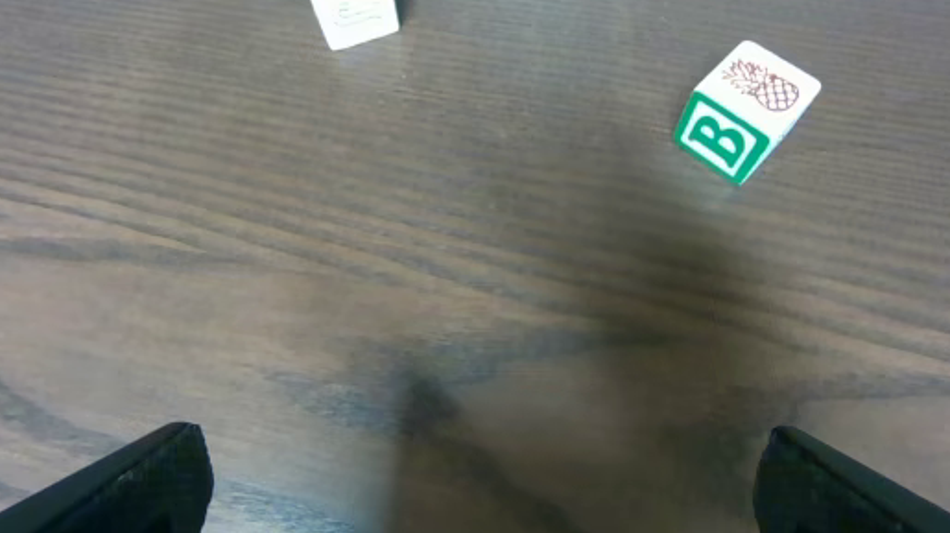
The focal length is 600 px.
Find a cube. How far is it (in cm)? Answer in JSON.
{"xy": [753, 96], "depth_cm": 19.1}
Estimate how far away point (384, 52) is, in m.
0.244
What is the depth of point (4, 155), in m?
0.227
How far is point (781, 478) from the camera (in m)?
0.088
